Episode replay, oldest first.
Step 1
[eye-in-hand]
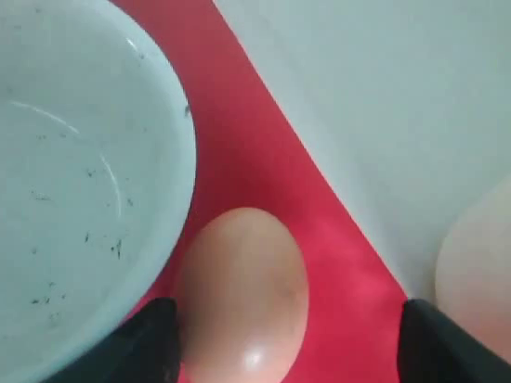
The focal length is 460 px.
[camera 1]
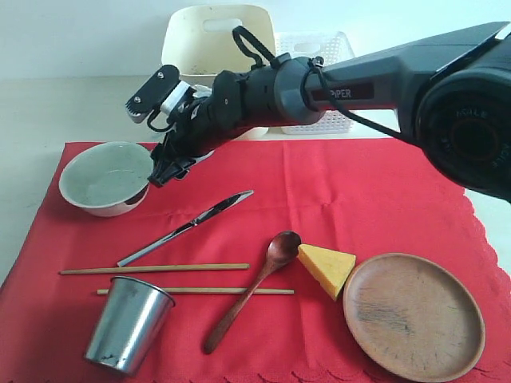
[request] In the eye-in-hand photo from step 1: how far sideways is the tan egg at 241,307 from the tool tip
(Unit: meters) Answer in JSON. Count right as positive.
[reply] {"right_m": -0.014}
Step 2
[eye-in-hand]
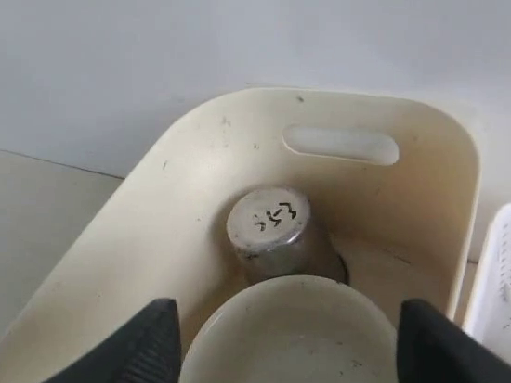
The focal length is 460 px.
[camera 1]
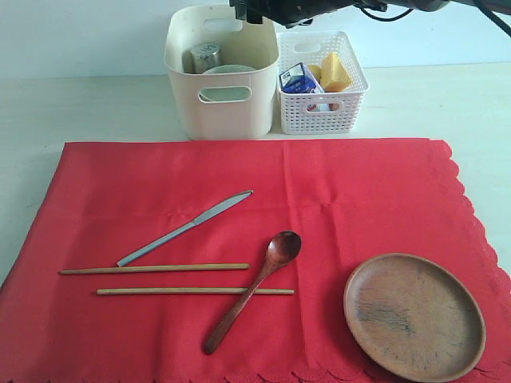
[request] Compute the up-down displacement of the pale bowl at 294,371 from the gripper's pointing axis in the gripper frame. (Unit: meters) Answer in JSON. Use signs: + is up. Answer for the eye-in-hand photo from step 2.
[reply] {"up_m": -0.130}
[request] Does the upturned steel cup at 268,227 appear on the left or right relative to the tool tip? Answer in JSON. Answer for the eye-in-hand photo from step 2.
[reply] {"answer": "left"}
